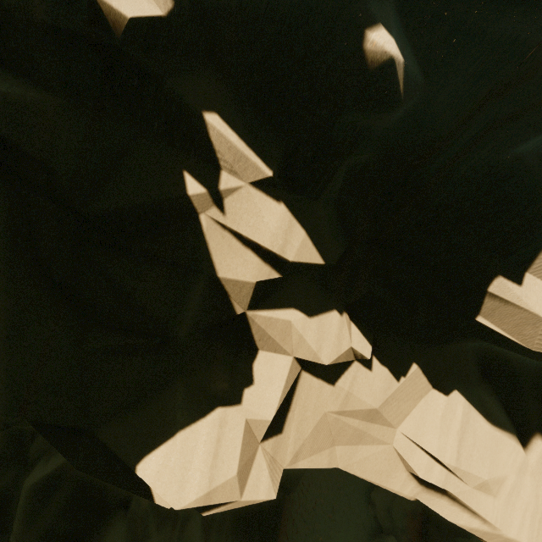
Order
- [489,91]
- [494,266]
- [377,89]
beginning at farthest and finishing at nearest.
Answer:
1. [494,266]
2. [489,91]
3. [377,89]

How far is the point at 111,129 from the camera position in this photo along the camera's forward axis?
2594mm

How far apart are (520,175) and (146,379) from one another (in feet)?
16.3

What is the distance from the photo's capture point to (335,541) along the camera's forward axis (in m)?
16.1

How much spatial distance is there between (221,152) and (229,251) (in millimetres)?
1026

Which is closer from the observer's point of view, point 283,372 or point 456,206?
point 456,206

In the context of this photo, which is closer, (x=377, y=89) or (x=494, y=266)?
(x=377, y=89)

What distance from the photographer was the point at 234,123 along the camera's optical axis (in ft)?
8.75

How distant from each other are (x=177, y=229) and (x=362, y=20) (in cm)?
229

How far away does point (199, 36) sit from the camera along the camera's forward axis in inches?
94.1

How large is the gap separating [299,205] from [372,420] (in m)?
4.01

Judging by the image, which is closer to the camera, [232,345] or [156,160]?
[156,160]

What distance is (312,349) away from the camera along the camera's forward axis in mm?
3840

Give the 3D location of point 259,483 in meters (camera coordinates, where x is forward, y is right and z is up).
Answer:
(3.96, -0.17, -3.11)

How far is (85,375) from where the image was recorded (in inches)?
128

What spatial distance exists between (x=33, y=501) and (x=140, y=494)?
5640 millimetres

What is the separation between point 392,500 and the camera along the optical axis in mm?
18359

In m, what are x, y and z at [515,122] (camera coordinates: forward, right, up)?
(2.52, 2.27, 1.38)

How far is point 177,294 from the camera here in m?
3.00

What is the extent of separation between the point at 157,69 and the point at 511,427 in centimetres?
832

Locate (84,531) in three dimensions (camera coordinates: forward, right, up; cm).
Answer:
(736, -507, -707)

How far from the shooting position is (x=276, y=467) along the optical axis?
4227 millimetres

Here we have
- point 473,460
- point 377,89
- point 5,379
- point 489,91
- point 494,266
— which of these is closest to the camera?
point 377,89
